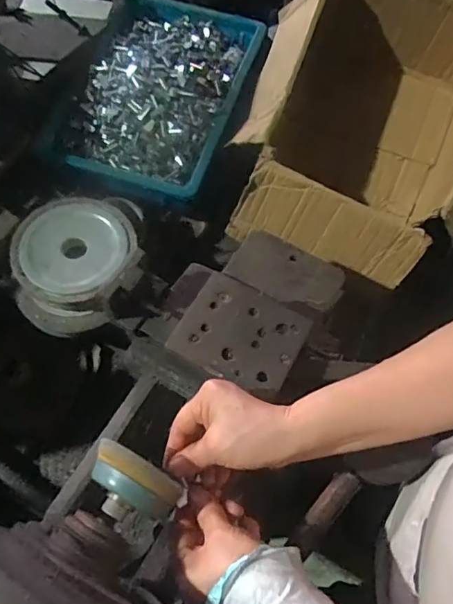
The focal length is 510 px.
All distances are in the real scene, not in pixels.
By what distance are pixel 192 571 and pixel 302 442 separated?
122 mm

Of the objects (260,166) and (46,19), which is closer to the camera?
(260,166)

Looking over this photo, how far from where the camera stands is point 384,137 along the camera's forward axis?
0.837m

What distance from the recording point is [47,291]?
0.627 m

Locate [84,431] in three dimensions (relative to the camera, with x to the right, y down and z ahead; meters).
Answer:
(-0.196, 0.178, 0.687)

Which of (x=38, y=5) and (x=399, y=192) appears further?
(x=38, y=5)

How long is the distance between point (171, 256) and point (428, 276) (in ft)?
3.207

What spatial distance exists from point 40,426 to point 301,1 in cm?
71.1

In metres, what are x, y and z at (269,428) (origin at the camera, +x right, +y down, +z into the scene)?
(0.031, 0.092, 0.365)

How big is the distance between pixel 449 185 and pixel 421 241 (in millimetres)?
239

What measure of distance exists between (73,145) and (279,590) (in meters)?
0.658

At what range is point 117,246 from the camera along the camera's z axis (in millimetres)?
672

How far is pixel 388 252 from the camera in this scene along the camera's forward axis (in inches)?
27.35

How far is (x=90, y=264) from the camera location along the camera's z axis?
2.154 ft

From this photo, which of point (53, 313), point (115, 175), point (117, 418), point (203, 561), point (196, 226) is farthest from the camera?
point (196, 226)

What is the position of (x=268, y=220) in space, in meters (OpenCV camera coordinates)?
(0.060, -0.117, 0.734)

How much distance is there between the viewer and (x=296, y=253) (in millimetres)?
618

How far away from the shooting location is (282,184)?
689mm

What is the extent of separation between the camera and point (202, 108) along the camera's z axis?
29.93 inches

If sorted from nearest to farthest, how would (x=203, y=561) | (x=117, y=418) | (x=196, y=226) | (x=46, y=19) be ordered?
(x=203, y=561), (x=117, y=418), (x=196, y=226), (x=46, y=19)

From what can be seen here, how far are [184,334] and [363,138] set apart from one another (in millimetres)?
634

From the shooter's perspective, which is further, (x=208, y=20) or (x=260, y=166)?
(x=208, y=20)

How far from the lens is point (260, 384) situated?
1.487 ft
